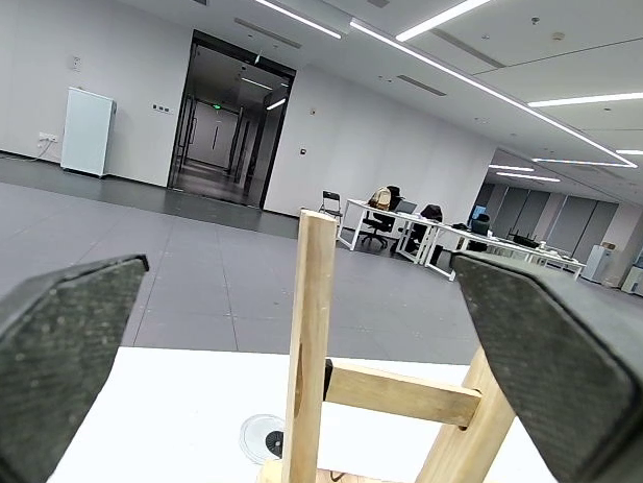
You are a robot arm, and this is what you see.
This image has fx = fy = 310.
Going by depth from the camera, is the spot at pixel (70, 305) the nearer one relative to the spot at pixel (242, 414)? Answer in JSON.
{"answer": true}
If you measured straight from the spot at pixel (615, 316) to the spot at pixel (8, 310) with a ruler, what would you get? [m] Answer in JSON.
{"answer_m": 0.123}
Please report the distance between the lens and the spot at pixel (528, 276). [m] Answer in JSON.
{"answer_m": 0.073}
